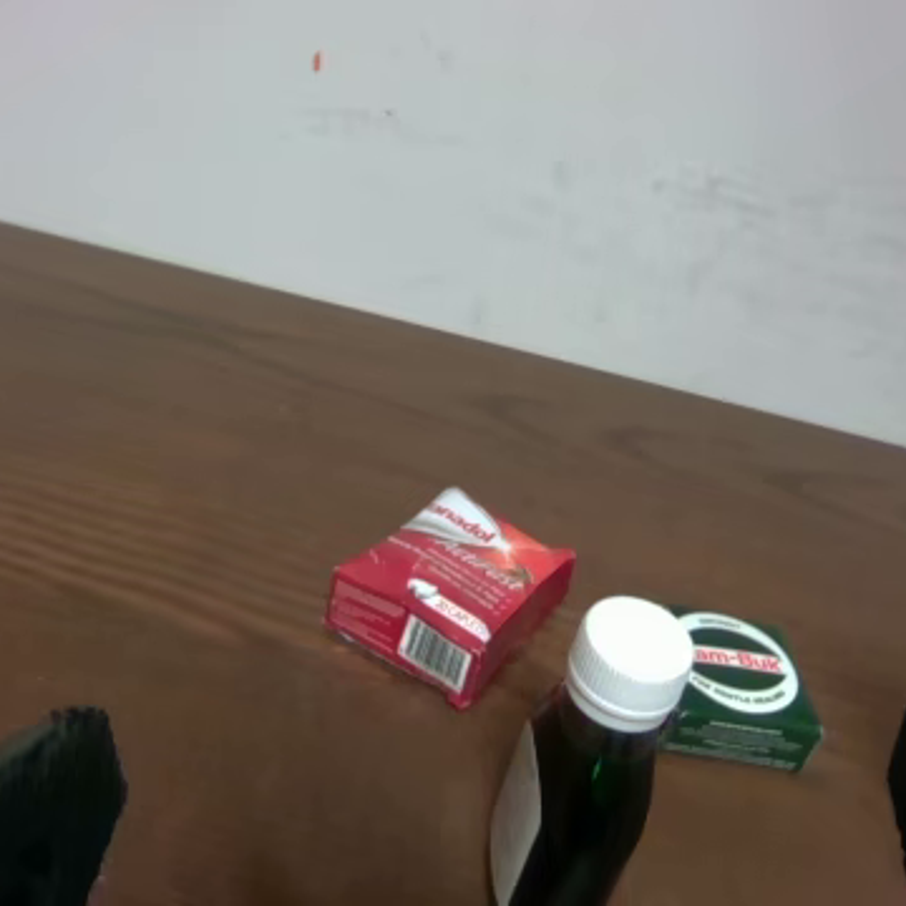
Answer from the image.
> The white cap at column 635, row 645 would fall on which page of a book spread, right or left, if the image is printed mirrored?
left
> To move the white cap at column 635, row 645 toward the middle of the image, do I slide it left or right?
left
